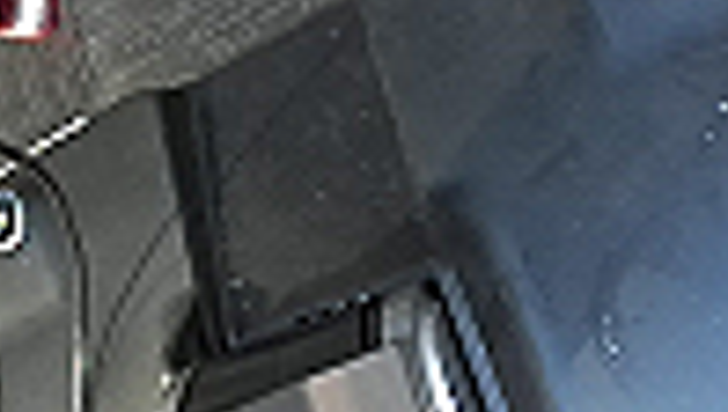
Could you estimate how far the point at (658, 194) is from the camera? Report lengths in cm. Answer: 39.8 centimetres
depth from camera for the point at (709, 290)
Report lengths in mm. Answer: 378 millimetres
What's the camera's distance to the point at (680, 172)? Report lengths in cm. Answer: 38.9 centimetres
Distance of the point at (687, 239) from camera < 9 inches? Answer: No
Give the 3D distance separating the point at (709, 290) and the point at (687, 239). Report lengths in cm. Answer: 3.3 centimetres
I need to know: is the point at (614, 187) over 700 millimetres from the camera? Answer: No
